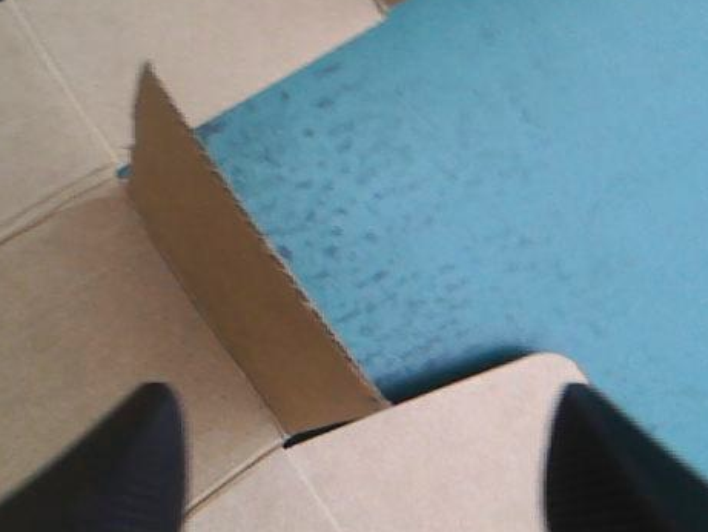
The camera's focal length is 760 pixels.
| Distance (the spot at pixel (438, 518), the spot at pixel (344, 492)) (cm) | 3.6 |
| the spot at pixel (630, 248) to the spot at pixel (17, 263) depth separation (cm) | 6.0 |
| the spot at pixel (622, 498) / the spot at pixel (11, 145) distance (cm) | 19.9 |
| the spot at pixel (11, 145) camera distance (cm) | 22.5 |
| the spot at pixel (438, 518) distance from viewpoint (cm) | 26.7 |
